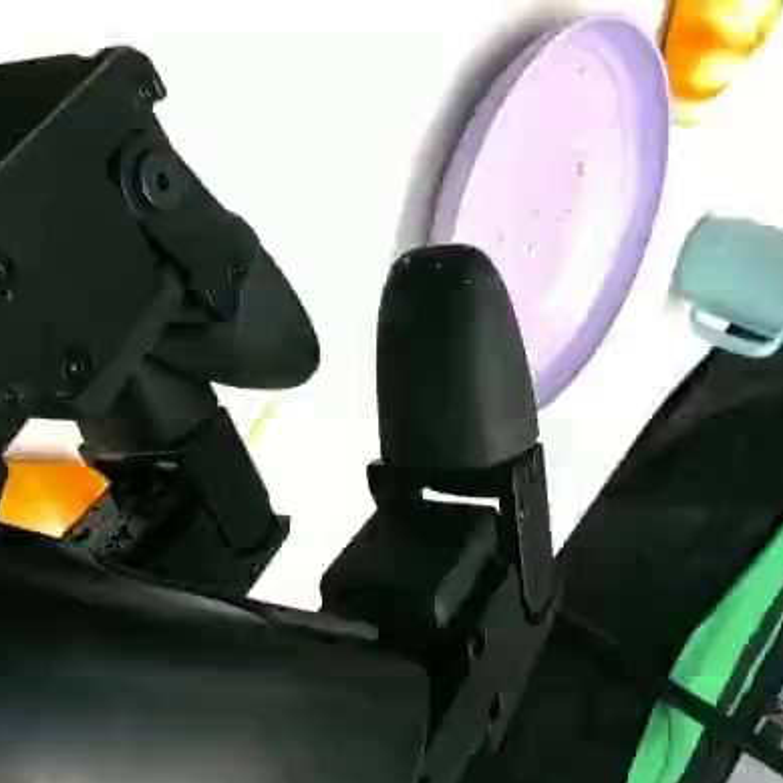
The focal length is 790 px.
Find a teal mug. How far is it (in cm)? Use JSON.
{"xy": [753, 280], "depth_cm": 54.3}
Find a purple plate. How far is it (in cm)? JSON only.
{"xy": [564, 190], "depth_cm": 40.0}
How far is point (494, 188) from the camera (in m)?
0.353
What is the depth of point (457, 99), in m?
0.315
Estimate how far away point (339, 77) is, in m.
0.265
